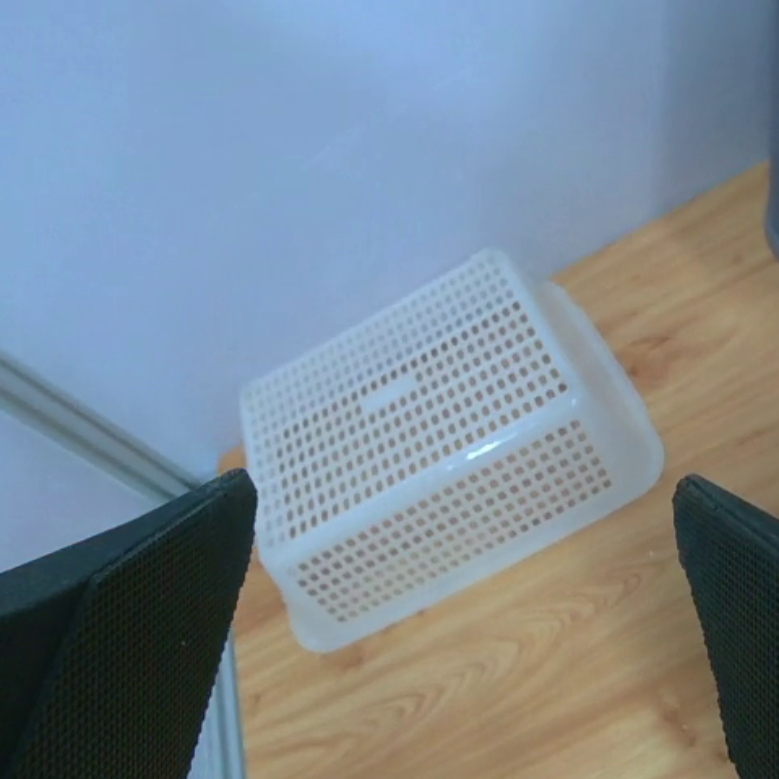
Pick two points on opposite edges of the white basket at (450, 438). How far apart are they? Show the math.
True span ~ 24.1 cm
Edge pixels: (365, 323), (496, 571)
Span in the image = sqrt((496 - 365)**2 + (571 - 323)**2) = 280 px
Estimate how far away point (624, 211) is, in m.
0.680
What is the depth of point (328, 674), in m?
0.566
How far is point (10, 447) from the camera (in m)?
0.574
